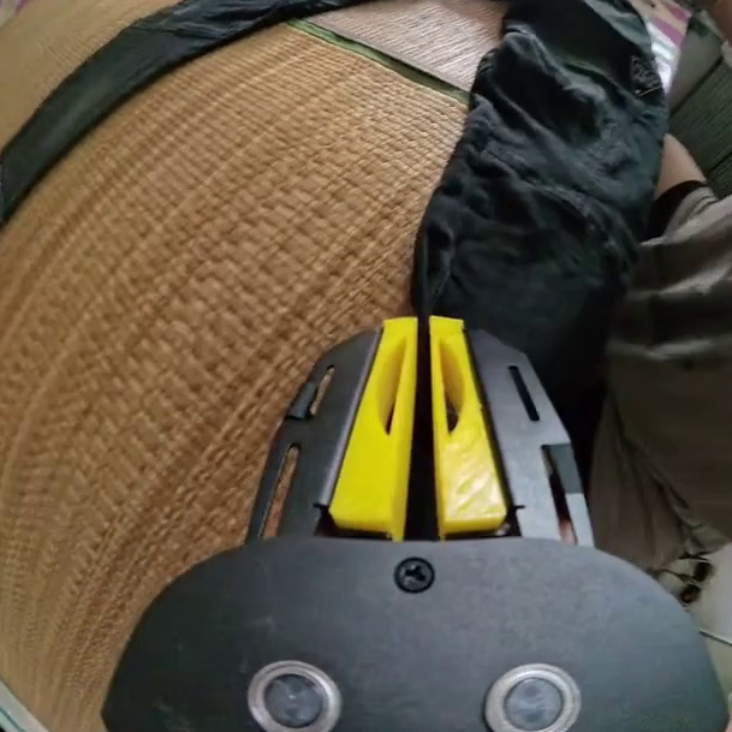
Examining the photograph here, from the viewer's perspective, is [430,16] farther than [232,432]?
Yes

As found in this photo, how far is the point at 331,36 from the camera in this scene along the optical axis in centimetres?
25.3

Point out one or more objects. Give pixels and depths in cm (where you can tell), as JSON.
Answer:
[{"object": "black jeans", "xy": [553, 137]}, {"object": "woven straw mat", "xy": [180, 247], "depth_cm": 20.8}]

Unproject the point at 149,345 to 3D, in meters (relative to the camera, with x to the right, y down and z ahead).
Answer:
(-0.137, -0.008, 0.194)

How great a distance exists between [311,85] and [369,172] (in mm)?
124

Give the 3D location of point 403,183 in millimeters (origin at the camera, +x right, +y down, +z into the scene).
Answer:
(23, -127, 213)

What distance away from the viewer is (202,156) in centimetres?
22.2

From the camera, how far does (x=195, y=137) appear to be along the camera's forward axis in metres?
0.226

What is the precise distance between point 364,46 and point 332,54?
0.038m

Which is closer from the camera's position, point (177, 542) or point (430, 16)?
point (177, 542)

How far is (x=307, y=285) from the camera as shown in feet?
0.654

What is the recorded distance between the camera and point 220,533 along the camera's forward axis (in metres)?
0.172

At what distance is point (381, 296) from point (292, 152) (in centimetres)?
13.8

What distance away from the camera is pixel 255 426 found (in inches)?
7.22

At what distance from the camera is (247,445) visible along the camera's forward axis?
0.596ft

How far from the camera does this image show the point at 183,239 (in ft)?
0.683

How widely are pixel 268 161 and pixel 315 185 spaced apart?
0.156 ft
